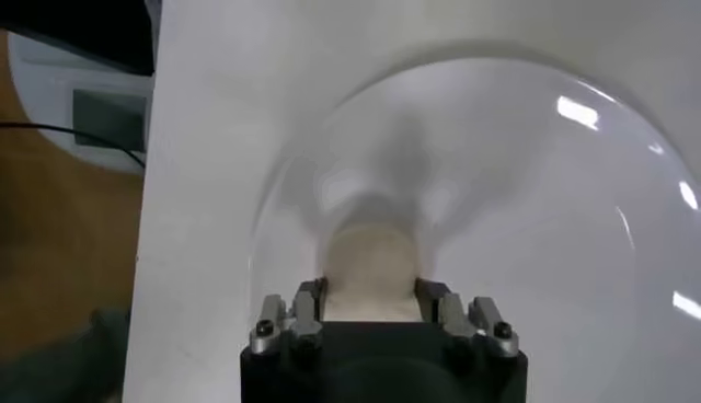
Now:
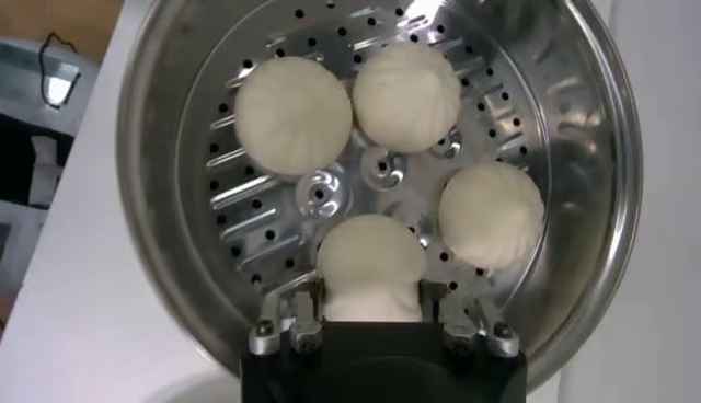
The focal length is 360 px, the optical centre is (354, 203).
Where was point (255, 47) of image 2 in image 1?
out of view
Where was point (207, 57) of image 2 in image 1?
out of view
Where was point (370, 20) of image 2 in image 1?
out of view
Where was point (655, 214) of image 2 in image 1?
out of view
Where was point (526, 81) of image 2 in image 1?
out of view
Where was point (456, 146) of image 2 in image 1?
out of view
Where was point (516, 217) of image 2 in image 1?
out of view
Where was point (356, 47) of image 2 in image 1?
out of view
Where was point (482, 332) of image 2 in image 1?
on the gripper
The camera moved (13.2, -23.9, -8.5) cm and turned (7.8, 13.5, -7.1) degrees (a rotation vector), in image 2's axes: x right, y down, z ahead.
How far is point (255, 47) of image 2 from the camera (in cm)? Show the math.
Same point in image 1: out of view, so can't triangulate
Depth ~ 24.9 cm
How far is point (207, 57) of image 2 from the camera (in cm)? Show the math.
Same point in image 1: out of view, so can't triangulate
Depth ~ 23.4 cm
